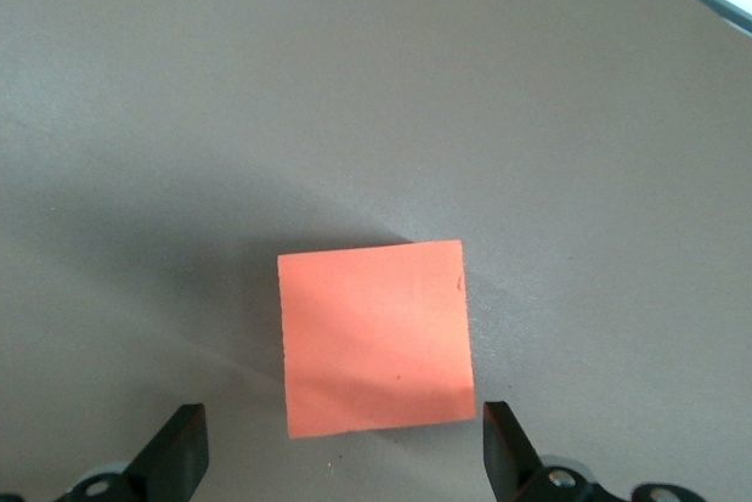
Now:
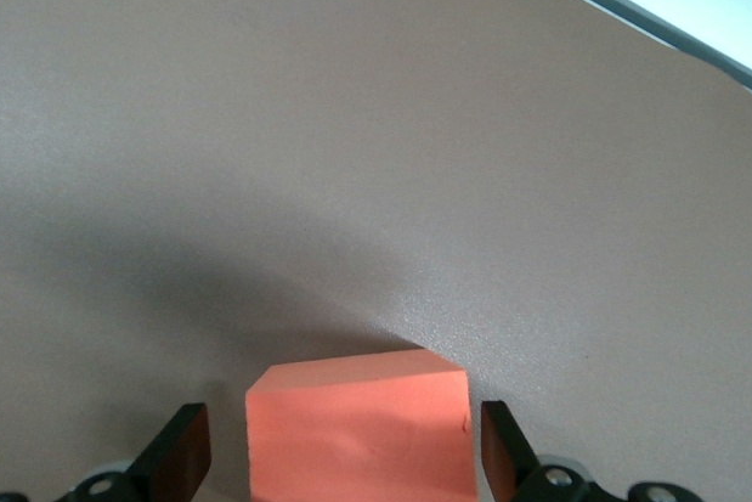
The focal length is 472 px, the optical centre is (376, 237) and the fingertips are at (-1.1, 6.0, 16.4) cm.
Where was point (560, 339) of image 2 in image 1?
[547, 243]
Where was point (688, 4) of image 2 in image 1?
out of view
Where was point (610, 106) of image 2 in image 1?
[597, 36]
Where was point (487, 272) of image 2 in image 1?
[483, 183]
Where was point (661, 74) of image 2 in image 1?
[645, 6]
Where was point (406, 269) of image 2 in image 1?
[410, 179]
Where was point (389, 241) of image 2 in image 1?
[395, 155]
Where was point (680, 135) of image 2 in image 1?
[661, 62]
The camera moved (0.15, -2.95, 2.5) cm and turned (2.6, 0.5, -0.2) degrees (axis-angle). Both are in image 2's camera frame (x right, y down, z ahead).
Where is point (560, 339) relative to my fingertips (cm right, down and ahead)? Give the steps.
Same point in image 1: (547, 243)
Lens distortion: small
With the camera's turn undone = (547, 243) rotated by (-2.6, -0.5, 0.2) degrees = (543, 265)
Shift in y = 265 - 339 = -74 px
Pixels from centre = 265 - 237 = 28 px
Depth = (focal length * move down - pixels from centre * move ahead) / shift = (472 * (-2.95) - 28 * 2.5) / (-74) = (-1392.4 - 70) / (-74) = -1462.4 / (-74) = 19.8 cm
Right of the camera = (x - centre x) * depth / focal length = (560 - 376) * 19.8 / 472 = 7.7 cm
Down from the camera = (y - centre y) * depth / focal length = (339 - 237) * 19.8 / 472 = 4.3 cm
Offset = (right, down, depth) - fingertips = (7.7, 4.3, 19.8) - (-1.1, 6.0, 16.4) = (8.8, -1.7, 3.4) cm
Between the fingers? no
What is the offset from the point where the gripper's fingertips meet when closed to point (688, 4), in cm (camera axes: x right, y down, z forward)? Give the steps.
Same point in image 1: out of view, so can't triangulate
Depth: about 22.2 cm
Right of the camera: about 14.8 cm
Down from the camera: about -11.1 cm
Offset = (right, down, depth) - fingertips = (14.8, -11.1, 22.2) - (-1.1, 6.0, 16.4) = (15.9, -17.1, 5.8) cm
Between the fingers? no
